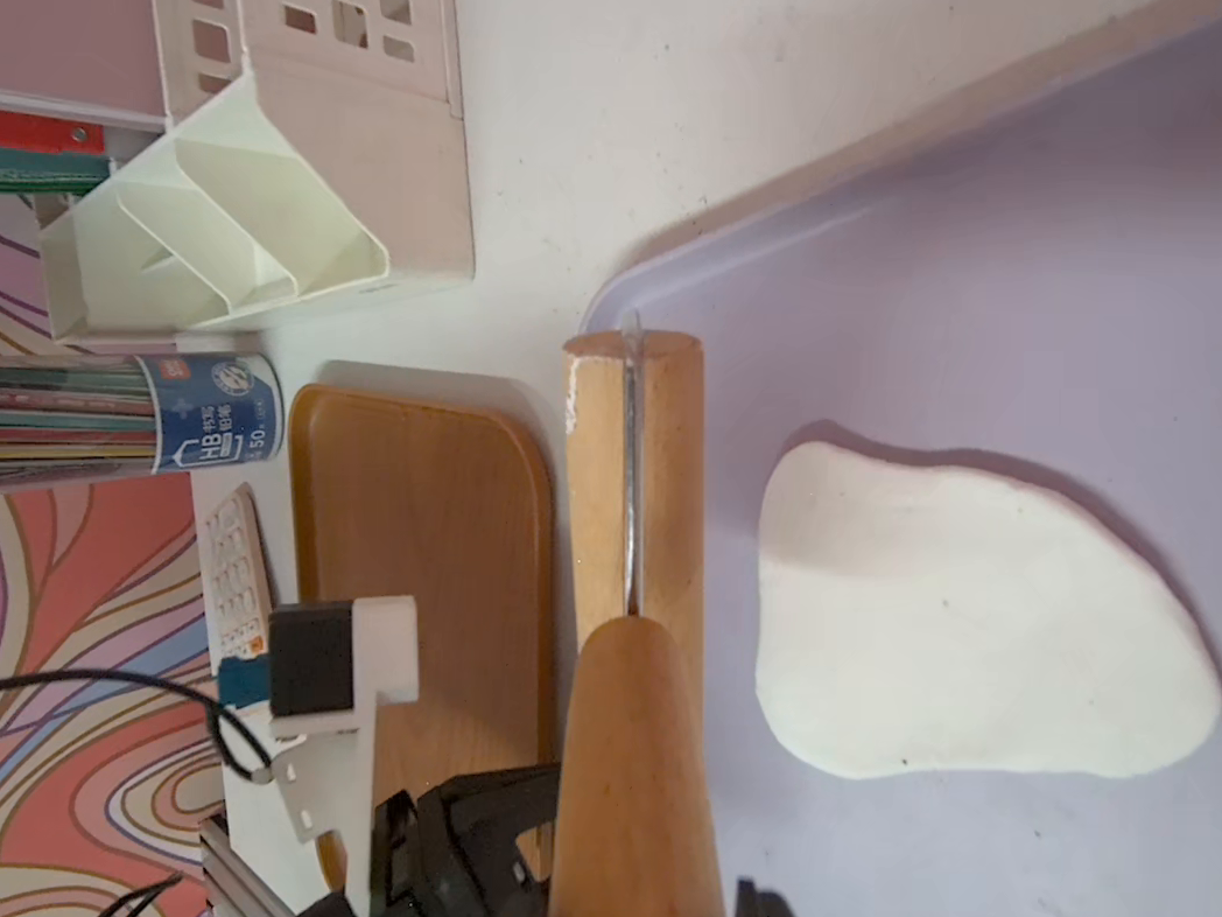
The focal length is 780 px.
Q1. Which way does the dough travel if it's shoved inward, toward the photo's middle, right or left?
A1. left

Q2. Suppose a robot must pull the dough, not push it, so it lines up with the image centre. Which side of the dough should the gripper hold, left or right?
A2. left

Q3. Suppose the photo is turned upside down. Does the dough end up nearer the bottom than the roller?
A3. no

